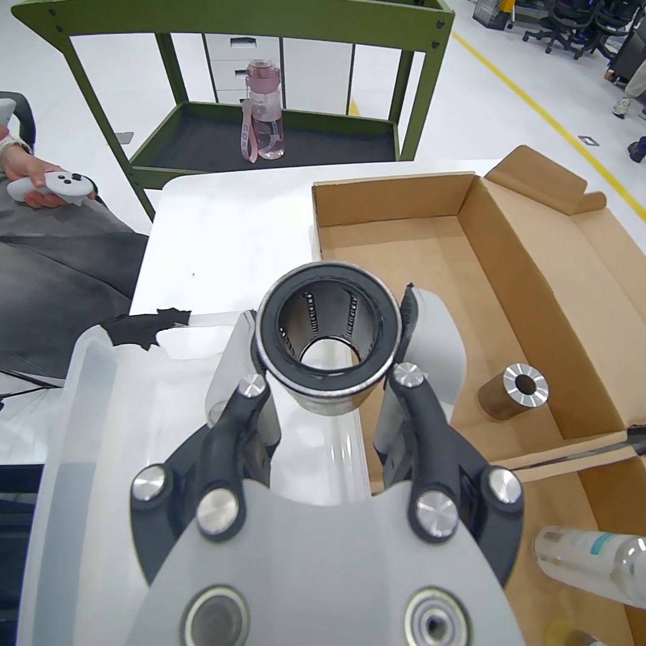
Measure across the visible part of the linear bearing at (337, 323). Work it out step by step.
Real span ~ 5.2 cm
Edges: (280, 381), (380, 281)
Span in pixels = sqrt((380 - 280)**2 + (381 - 281)**2) = 141 px
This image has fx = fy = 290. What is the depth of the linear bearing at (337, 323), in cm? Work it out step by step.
Distance = focal length * real span / span in pixels = 290 * 5.2 / 141 = 10.7 cm
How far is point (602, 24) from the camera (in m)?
2.450
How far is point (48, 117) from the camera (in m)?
1.612
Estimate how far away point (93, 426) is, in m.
0.206
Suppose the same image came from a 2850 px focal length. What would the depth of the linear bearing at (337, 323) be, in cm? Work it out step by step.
Distance = focal length * real span / span in pixels = 2850 * 5.2 / 141 = 105.1 cm
